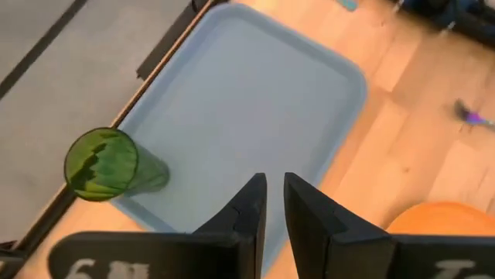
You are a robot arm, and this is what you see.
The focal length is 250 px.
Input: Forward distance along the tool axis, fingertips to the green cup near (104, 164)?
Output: 20.1 cm forward.
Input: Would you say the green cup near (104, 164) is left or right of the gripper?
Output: For the green cup near (104, 164), it's left.
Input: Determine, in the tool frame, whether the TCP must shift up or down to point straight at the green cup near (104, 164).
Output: Move down.
